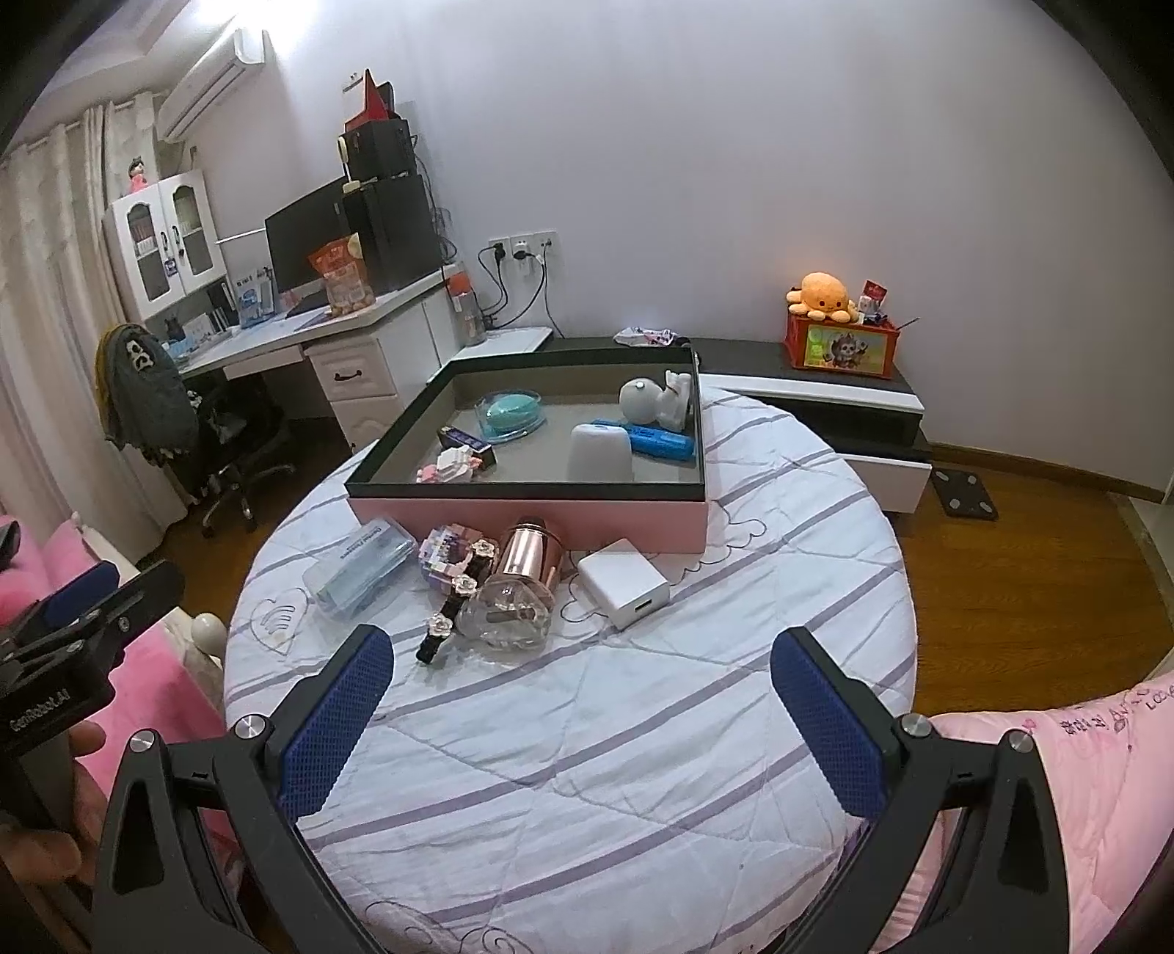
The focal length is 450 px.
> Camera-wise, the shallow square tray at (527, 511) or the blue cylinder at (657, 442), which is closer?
The shallow square tray.
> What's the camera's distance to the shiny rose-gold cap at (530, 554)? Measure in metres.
0.284 m.
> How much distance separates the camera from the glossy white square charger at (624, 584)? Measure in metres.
0.273 m.
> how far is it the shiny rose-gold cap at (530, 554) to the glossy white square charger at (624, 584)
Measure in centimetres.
6.2 cm.
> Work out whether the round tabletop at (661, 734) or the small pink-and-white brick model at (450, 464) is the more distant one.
The small pink-and-white brick model.
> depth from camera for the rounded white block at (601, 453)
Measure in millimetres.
332 mm.
